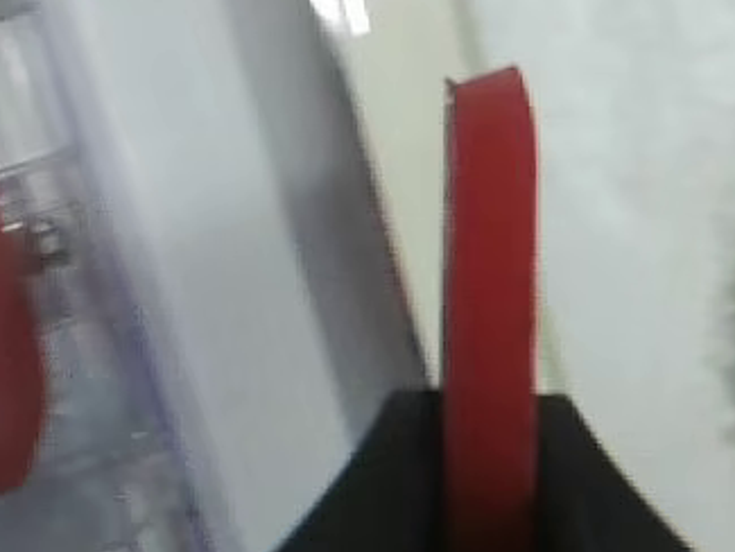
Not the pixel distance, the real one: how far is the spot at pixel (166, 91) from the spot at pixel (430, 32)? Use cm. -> Looks like 6.3 cm.
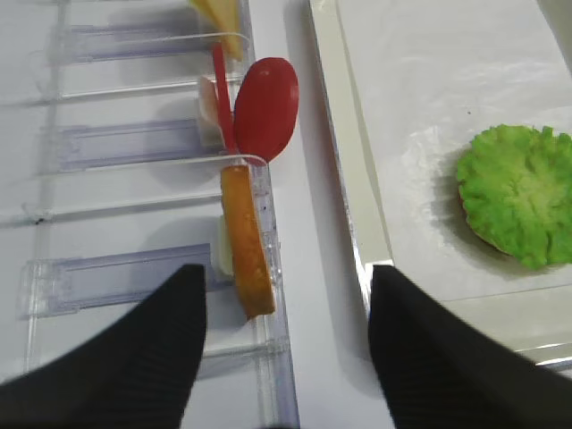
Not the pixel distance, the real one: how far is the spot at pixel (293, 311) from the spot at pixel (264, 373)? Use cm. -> Looks like 4.6 cm.
